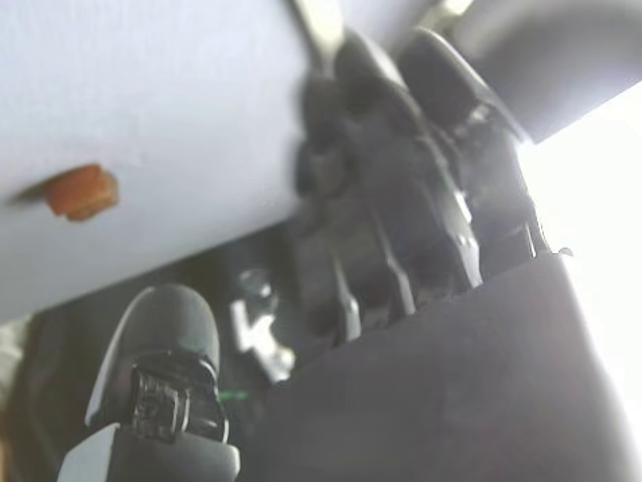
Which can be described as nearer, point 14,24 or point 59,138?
point 14,24

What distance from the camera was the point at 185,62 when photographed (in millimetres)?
269

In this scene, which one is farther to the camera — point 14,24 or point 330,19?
point 330,19

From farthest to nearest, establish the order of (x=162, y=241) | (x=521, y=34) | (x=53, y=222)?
(x=162, y=241)
(x=53, y=222)
(x=521, y=34)

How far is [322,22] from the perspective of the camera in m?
0.267

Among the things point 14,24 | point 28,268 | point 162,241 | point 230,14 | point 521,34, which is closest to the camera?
point 14,24

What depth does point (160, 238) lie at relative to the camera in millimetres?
618

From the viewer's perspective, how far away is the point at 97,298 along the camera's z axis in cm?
73.4

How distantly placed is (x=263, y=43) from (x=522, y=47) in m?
0.192

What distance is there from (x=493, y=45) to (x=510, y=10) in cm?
2.6

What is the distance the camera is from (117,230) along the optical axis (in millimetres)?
501

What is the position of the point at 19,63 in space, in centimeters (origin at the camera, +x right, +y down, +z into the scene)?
(-14.1, -8.3, 21.1)

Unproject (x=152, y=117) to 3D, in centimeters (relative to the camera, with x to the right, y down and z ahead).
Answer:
(-11.7, -8.6, 31.2)

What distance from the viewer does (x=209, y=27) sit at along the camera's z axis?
24.8cm

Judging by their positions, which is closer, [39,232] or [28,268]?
[39,232]

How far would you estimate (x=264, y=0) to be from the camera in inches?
9.74

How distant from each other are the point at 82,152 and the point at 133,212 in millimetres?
162

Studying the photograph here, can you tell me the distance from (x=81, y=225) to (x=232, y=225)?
12.43 inches

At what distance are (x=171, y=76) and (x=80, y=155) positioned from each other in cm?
9.5

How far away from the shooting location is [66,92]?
0.808ft

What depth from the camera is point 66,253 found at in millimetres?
494

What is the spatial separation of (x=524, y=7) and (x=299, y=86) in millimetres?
182

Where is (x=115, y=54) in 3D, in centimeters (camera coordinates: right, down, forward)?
(-10.8, -9.8, 23.6)
